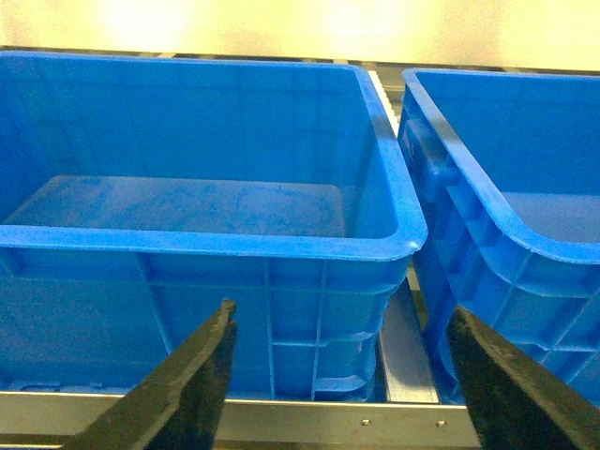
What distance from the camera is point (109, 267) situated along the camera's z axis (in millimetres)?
186

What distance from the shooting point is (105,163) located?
50.4 cm

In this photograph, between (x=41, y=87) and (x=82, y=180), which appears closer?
(x=41, y=87)

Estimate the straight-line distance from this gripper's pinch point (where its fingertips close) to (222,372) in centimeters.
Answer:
3.3

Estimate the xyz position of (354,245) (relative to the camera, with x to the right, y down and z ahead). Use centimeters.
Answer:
(2.3, 0.6, 17.9)

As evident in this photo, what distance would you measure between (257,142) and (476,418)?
434 mm

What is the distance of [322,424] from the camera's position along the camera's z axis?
27.5 centimetres

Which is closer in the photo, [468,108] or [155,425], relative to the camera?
[155,425]

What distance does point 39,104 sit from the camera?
0.45 metres

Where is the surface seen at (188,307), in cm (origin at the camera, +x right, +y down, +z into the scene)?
(-6.3, 4.1, 20.5)

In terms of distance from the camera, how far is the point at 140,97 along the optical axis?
17.49 inches

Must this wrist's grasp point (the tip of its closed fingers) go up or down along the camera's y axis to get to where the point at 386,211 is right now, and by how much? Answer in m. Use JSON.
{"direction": "up", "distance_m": 0.036}

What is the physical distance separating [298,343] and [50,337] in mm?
154

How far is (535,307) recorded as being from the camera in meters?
0.21

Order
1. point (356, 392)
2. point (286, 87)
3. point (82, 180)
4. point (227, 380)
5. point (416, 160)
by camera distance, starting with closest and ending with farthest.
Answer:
point (227, 380) → point (356, 392) → point (416, 160) → point (286, 87) → point (82, 180)

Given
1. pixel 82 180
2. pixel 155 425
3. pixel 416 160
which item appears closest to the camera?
pixel 155 425

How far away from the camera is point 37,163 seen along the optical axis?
1.588ft

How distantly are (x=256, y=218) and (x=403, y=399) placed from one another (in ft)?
0.88

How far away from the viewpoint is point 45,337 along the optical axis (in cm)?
23.1

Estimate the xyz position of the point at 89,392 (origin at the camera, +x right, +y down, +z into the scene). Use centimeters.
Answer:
(-15.5, 11.5, 27.0)

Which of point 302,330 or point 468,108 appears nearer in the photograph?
point 302,330

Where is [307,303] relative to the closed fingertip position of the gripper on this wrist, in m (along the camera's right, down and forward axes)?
(-0.008, 0.015, 0.100)

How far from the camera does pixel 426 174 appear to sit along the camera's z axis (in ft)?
0.96

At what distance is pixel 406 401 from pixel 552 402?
22.0 centimetres

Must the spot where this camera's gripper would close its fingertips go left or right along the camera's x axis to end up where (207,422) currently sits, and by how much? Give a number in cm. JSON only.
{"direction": "left", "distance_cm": 3.1}

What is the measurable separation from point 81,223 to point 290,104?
28.5 centimetres

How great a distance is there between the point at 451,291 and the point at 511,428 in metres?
0.20
